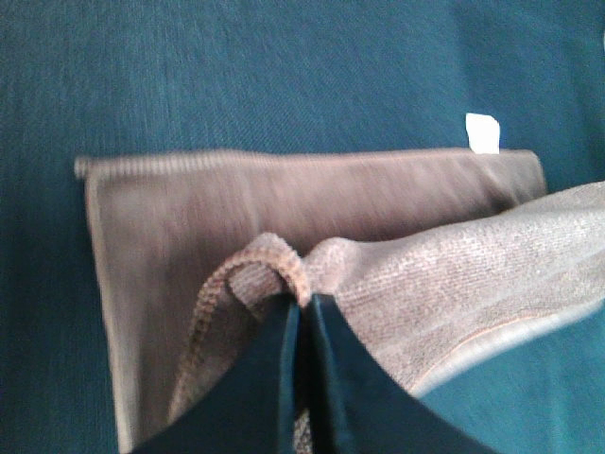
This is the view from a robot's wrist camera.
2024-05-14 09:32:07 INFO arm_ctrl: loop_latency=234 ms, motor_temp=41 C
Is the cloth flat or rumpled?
Rumpled
Say the depth of the white tag at (483,130). [millimetres] Return JSON.
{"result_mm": 322}
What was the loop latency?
The loop latency was 234 ms.
Can you tell me which is farther away, the point at (440,427) or the point at (123,246)? Return JSON.
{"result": "point at (123,246)"}
So how far away from us is the point at (555,188) in this picture? [millimetres] Return JSON.
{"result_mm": 361}
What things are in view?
A brownish-pink cloth, a small white tag, a dark blue-green surface and dark gripper tips.
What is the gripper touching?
The gripper's dark tips are pinching a brownish-pink cloth.
